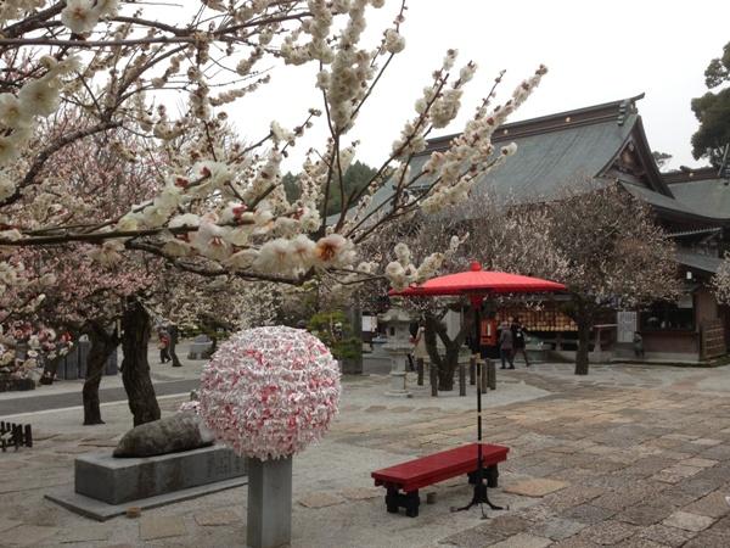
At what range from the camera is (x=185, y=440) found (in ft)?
24.0

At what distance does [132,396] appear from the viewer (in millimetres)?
10078

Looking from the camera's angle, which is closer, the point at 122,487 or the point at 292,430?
the point at 292,430

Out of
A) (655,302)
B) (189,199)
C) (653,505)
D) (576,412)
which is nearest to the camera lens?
(189,199)

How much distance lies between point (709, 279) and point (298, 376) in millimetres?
22262

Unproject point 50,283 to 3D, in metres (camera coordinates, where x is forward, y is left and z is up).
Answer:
(6.43, 3.13, -0.09)

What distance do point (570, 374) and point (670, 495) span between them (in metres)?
13.6

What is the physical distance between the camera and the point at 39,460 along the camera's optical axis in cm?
949

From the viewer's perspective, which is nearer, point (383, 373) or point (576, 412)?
point (576, 412)

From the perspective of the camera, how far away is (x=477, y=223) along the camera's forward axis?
18.5 meters

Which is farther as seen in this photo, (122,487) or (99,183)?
(99,183)

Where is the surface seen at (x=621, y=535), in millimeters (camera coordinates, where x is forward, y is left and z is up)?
(5828, -2309, -2353)

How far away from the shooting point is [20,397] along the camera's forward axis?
55.3ft

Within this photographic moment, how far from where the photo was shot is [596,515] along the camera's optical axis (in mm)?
6371

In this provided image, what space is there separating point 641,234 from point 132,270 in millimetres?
16149

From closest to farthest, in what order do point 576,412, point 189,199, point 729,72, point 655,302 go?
point 189,199 → point 576,412 → point 655,302 → point 729,72

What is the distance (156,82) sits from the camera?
17.7 ft

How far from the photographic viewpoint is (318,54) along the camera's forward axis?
3.60 meters

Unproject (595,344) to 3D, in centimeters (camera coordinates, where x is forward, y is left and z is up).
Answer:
(2392, -853, -259)

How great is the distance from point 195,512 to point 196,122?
13.6 ft

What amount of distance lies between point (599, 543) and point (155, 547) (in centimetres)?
388

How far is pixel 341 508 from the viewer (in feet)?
22.2

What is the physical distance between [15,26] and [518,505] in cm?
616
